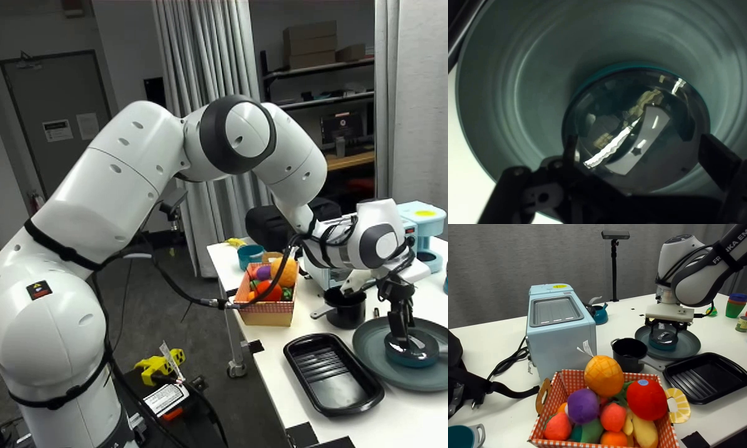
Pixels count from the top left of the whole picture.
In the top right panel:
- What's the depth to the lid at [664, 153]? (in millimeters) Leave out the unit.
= 173
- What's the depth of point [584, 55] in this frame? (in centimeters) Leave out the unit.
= 18.0
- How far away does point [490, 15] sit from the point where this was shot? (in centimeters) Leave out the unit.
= 13.8
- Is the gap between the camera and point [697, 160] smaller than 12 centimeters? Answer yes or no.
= No
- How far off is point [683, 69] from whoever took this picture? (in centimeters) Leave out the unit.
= 18.4
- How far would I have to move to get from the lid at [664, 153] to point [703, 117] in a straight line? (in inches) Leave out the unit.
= 1.5
